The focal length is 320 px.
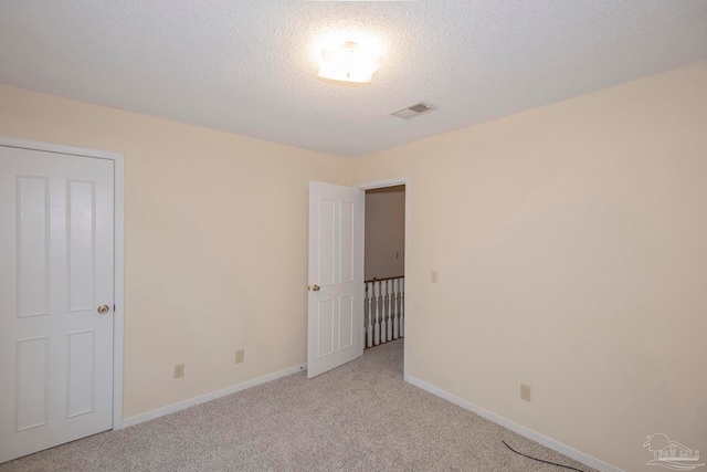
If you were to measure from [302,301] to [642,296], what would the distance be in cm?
283

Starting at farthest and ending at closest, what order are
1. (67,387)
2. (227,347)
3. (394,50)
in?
(227,347)
(67,387)
(394,50)

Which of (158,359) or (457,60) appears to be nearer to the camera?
(457,60)

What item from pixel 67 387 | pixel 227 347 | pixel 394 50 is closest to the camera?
pixel 394 50

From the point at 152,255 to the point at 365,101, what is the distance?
205 cm

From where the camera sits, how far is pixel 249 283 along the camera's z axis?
3105 mm

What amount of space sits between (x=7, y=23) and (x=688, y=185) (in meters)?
3.43

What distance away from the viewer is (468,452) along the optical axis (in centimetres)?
217

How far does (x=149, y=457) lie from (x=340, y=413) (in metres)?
1.35

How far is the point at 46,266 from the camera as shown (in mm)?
2164

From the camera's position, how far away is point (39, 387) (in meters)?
2.15

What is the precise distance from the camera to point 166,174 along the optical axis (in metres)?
2.62

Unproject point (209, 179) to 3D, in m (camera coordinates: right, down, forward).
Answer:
(-1.29, -0.50, 2.84)

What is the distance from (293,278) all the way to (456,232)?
1.76 m

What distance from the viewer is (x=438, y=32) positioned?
56.5 inches

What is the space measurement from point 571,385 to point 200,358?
2.90m

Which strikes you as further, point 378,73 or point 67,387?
point 67,387

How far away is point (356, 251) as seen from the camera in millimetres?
3787

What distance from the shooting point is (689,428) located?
5.65ft

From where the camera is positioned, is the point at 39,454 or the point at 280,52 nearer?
the point at 280,52

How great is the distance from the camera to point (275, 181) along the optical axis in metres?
3.28

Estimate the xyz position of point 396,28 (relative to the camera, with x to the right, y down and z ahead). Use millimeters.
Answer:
(189, -921, 1408)

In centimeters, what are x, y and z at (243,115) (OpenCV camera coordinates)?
(-86, -94, 249)
